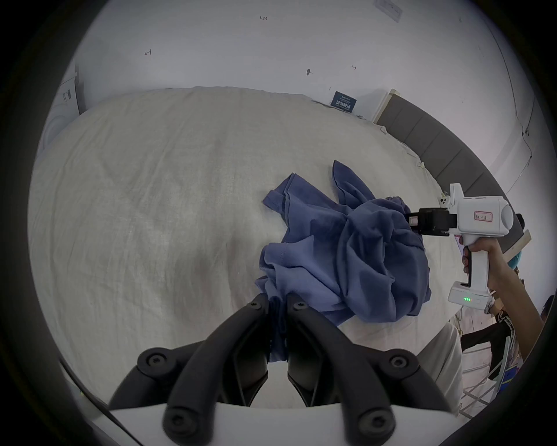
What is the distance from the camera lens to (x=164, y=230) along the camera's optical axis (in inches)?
6.79

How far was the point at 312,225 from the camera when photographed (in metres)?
0.211

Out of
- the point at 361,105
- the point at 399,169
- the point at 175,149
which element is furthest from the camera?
the point at 361,105

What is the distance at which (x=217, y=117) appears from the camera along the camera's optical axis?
35.8cm

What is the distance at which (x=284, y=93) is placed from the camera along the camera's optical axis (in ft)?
2.476

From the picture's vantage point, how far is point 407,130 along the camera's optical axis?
0.667 meters

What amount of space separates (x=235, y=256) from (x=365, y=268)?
149 mm

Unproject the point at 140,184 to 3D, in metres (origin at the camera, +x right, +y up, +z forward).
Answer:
(-0.217, 0.062, 0.194)

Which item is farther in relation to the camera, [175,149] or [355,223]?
[175,149]

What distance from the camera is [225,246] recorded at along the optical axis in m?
0.186

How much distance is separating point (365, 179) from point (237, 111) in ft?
1.333

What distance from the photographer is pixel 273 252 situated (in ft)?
0.559

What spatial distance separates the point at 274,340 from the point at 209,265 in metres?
0.113

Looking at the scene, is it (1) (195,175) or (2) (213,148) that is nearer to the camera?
(1) (195,175)

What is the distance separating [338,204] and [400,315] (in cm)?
19.8

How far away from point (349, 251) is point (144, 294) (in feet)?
0.790

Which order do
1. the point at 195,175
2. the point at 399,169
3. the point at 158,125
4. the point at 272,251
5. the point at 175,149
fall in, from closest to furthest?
1. the point at 272,251
2. the point at 195,175
3. the point at 175,149
4. the point at 158,125
5. the point at 399,169

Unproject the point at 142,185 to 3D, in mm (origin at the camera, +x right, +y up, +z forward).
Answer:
(-212, 59, 193)

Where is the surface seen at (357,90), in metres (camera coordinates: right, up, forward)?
(0.536, 0.903, 0.792)

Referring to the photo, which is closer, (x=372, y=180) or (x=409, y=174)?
(x=372, y=180)

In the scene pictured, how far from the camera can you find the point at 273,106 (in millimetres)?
508

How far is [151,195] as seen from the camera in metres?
0.190

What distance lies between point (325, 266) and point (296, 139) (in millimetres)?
319
